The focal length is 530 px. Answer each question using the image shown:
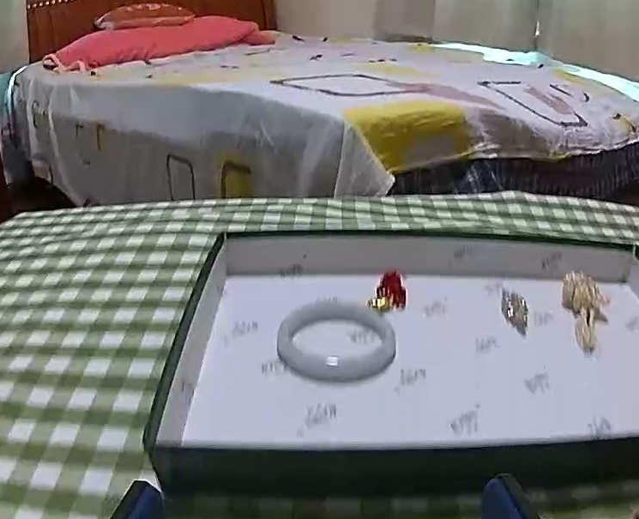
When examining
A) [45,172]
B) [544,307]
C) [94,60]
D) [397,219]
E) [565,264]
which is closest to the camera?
[544,307]

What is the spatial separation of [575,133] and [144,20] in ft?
5.897

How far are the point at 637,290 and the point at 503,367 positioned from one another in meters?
0.172

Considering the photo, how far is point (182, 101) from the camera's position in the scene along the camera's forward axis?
87.1 cm

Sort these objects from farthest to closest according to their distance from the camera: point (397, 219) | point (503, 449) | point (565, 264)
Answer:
point (397, 219) > point (565, 264) > point (503, 449)

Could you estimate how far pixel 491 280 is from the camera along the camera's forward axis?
381 millimetres

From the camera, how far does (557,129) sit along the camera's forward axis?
37.32 inches

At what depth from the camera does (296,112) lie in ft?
2.182

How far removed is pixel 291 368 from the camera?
286 millimetres

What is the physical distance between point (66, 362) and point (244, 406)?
12.4 cm

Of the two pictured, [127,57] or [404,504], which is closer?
[404,504]

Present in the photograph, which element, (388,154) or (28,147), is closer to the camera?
(388,154)

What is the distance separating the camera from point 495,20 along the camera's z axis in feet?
5.764

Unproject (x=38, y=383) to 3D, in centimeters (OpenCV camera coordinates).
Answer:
(-16.9, 6.8, 27.6)

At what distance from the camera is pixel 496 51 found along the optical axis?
186.3 centimetres

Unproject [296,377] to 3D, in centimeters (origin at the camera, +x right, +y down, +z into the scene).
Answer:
(-1.3, 6.4, 28.2)

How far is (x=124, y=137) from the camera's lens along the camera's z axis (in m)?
1.072

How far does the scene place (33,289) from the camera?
381 mm

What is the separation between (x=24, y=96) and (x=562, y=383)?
2.093 m

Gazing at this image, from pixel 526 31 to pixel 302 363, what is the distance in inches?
74.24

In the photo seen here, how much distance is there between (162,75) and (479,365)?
1.172 m

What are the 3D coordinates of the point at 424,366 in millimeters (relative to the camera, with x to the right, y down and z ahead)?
(59, 60, 289)

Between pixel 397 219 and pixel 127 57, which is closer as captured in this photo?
pixel 397 219
